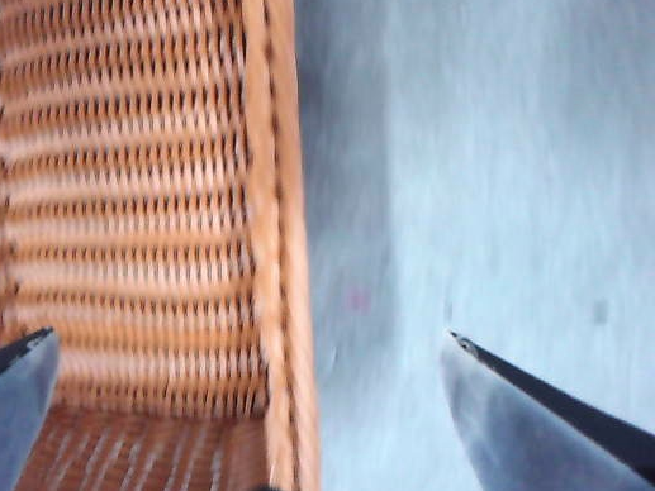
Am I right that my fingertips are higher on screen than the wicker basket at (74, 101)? no
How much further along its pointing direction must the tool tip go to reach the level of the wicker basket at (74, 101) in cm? ~15 cm
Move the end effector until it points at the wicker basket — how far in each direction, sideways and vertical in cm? 8 cm to the left / 3 cm up
